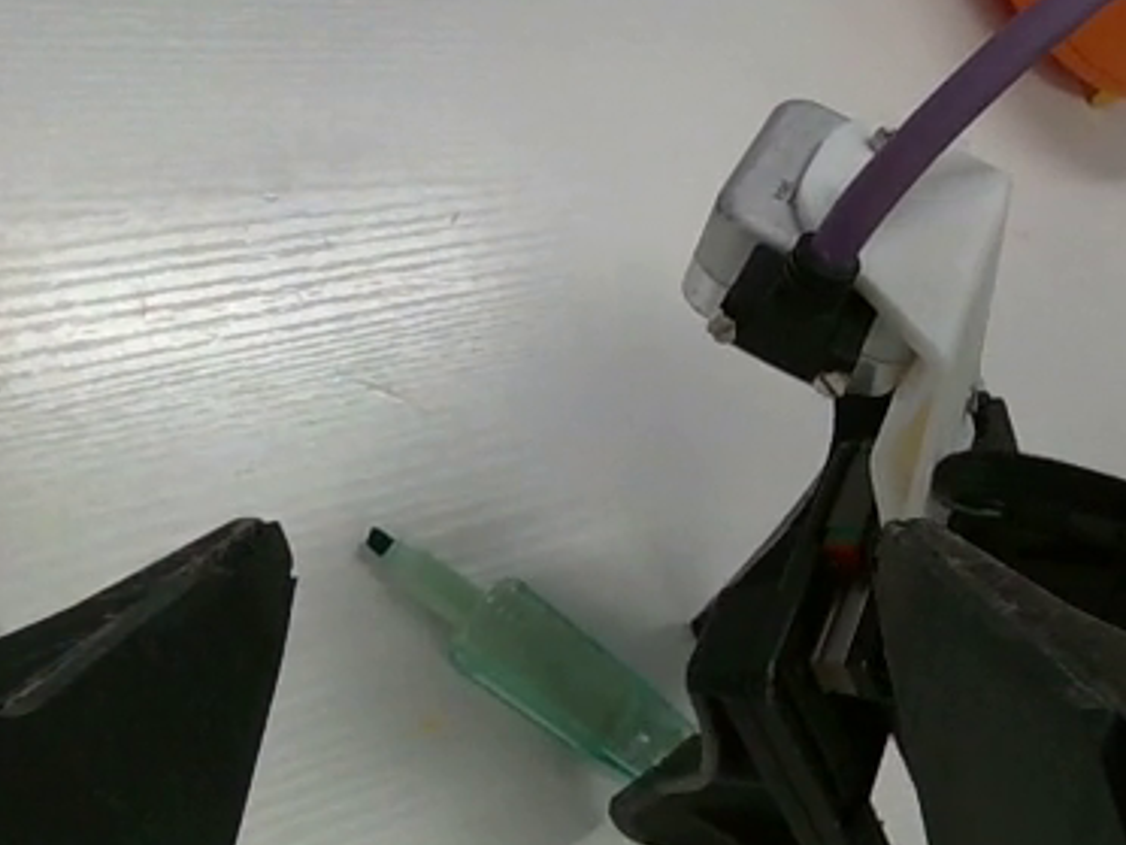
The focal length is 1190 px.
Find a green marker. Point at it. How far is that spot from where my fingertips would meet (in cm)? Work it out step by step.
Where the fingertips would meet: pixel (579, 540), depth: about 14.9 cm
Green marker: pixel (519, 649), depth: about 29.9 cm
Forward = object depth - fingertip depth = 29.9 - 14.9 = 15.0 cm
Right of the fingertips: about -2.1 cm
Down from the fingertips: about 4.4 cm
Straight-line distance = sqrt(forward^2 + right^2 + down^2) = sqrt(15.0^2 + (-2.1)^2 + 4.4^2) = 15.8 cm
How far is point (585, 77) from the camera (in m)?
0.366
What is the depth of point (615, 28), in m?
0.379
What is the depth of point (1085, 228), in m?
0.487
